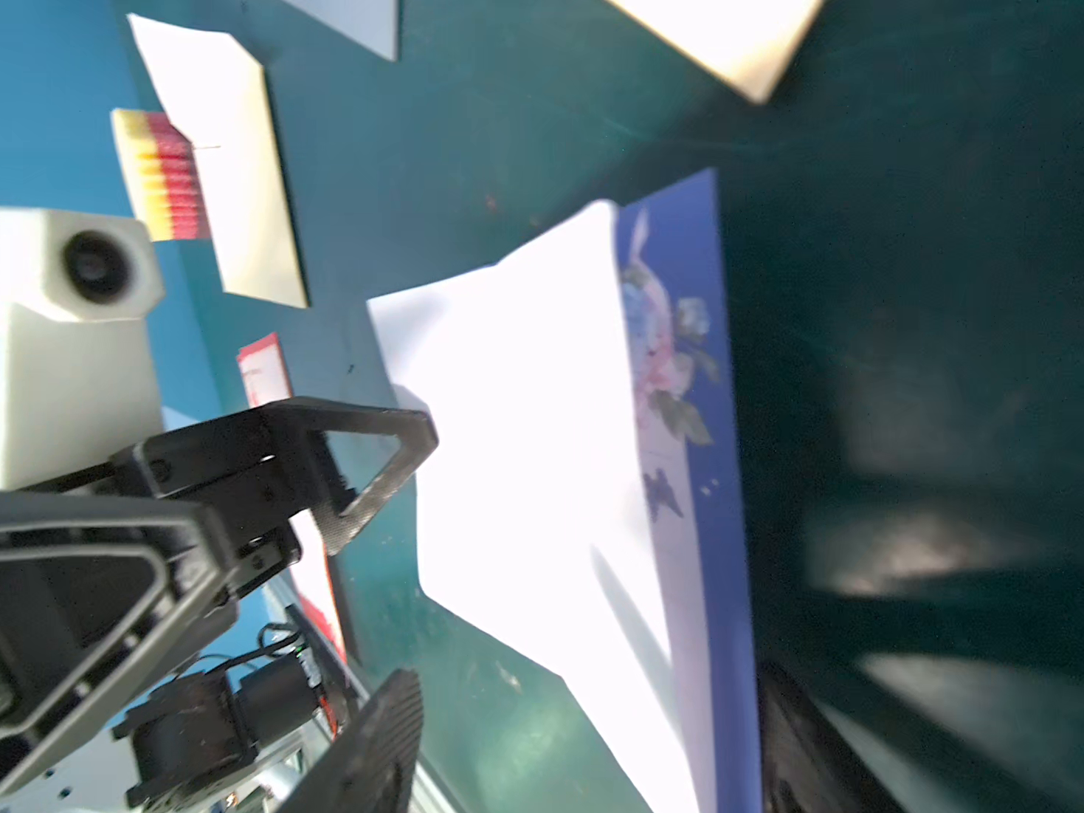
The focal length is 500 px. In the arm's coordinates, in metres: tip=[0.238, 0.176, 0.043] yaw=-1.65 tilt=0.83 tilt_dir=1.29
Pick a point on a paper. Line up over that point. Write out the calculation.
Paper: pixel (209, 78)
Going straight down, the gripper lands at: (569, 700)
Error right in the image ≈ -0.339 m
Error up in the image ≈ 0.164 m
Image right, in the arm's axes = (cos(yaw), sin(yaw)) = (cos(-1.65), sin(-1.65)) = (-0.079, -0.997)
Image up, in the arm's axes = (-sin(yaw), cos(yaw)) = (0.997, -0.079)
Move = error right × image right + error up × image up = -0.339 × (-0.079, -0.997) + 0.164 × (0.997, -0.079) = (0.190, 0.325) m
Target = tip + move = (0.238, 0.176) + (0.190, 0.325) = (0.428, 0.501) m
Length of the move = √(0.190² + 0.325²) = 0.376 m
Lined up before the move (within 0.02 m)? 0.376 ≥ 0.02, so no
